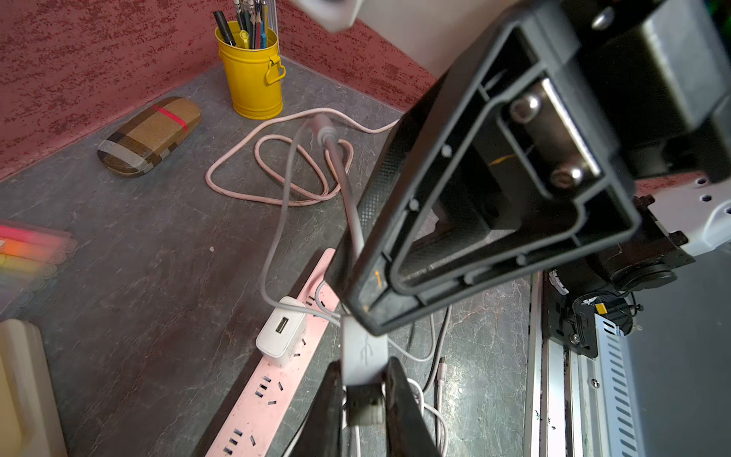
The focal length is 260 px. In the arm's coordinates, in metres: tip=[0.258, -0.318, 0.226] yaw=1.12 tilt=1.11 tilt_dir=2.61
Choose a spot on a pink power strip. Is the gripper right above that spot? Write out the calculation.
Pink power strip: at (249, 427)
Where the gripper would land: (363, 372)
Offset right in the image: about -0.070 m
Offset up in the image: about -0.015 m
Image right, in the arm's axes = (cos(yaw), sin(yaw)) = (cos(1.12), sin(1.12)) = (0.436, 0.900)
Image up, in the arm's axes = (-sin(yaw), cos(yaw)) = (-0.900, 0.436)
Move = offset right * image right + offset up * image up = -0.070 * (0.436, 0.900) + (-0.015) * (-0.900, 0.436) = (-0.017, -0.070) m
Target = tip + move = (0.258, -0.318) + (-0.017, -0.070) = (0.241, -0.388) m
Distance to move = sqrt((-0.017)^2 + (-0.070)^2) = 0.072 m
Lined up (within 0.02 m)? 0.072 >= 0.02, so no
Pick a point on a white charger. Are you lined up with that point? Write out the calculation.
White charger: at (280, 335)
Where the gripper would land: (363, 372)
Offset right in the image: about -0.049 m
Offset up in the image: about 0.044 m
Image right, in the arm's axes = (cos(yaw), sin(yaw)) = (cos(1.12), sin(1.12)) = (0.436, 0.900)
Image up, in the arm's axes = (-sin(yaw), cos(yaw)) = (-0.900, 0.436)
Move = offset right * image right + offset up * image up = -0.049 * (0.436, 0.900) + 0.044 * (-0.900, 0.436) = (-0.061, -0.025) m
Target = tip + move = (0.258, -0.318) + (-0.061, -0.025) = (0.197, -0.343) m
Distance to move = sqrt((-0.061)^2 + (-0.025)^2) = 0.066 m
Lined up (within 0.02 m)? 0.066 >= 0.02, so no
